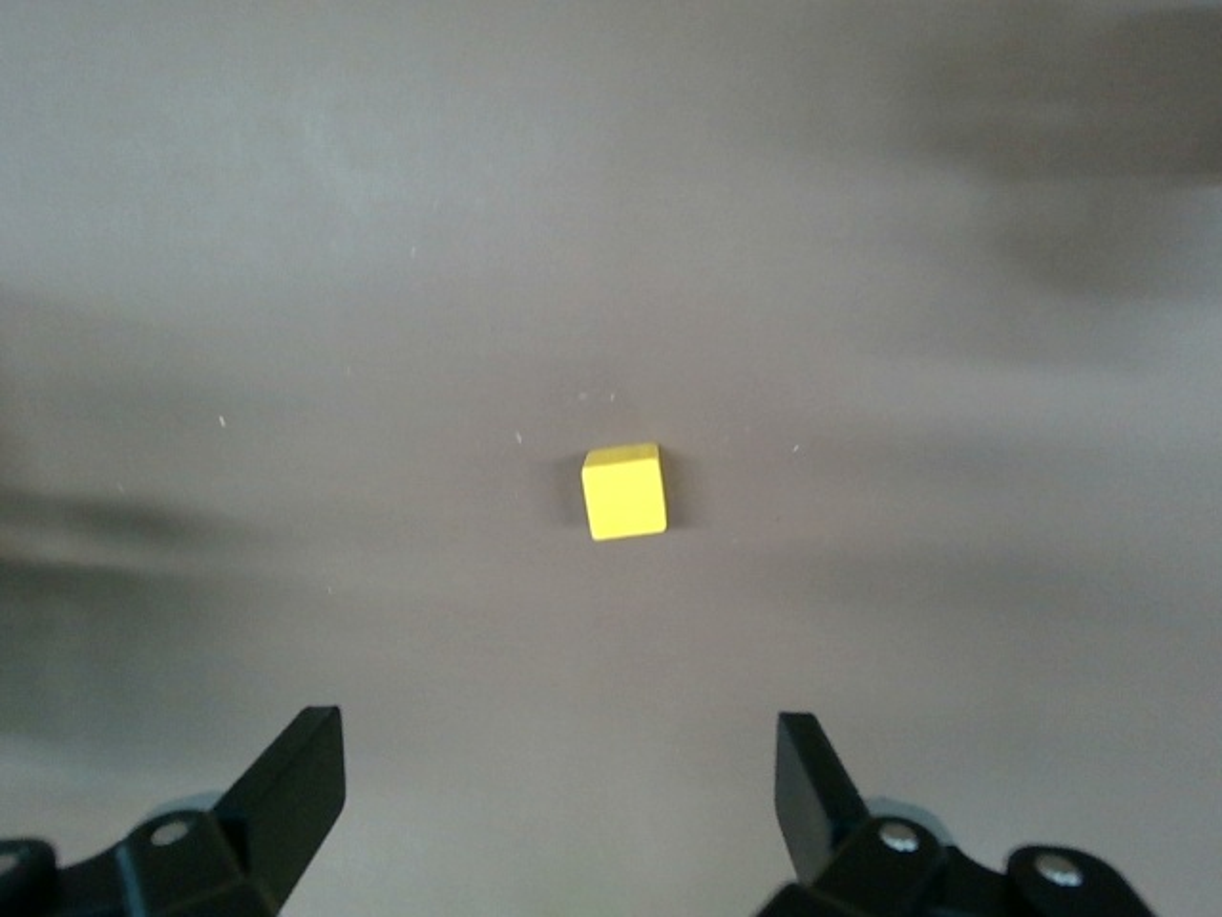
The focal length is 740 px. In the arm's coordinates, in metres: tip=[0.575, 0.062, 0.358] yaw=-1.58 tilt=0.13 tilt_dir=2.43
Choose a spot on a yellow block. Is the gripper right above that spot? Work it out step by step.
Yellow block: at (621, 478)
Where the gripper would land: (639, 434)
Gap right in the picture ~ -0.009 m
Gap up in the picture ~ -0.019 m
Picture right, in the arm's axes = (cos(yaw), sin(yaw)) = (cos(-1.58), sin(-1.58)) = (-0.009, -1.000)
Picture up, in the arm's axes = (-sin(yaw), cos(yaw)) = (1.000, -0.009)
Move = gap right * picture right + gap up * picture up = -0.009 * (-0.009, -1.000) + (-0.019) * (1.000, -0.009) = (-0.019, 0.009) m
Goal = tip + move = (0.575, 0.062) + (-0.019, 0.009) = (0.556, 0.071) m
Distance to move = sqrt((-0.019)**2 + 0.009**2) = 0.021 m
Lined up (within 0.02 m)? 0.021 >= 0.02, so no
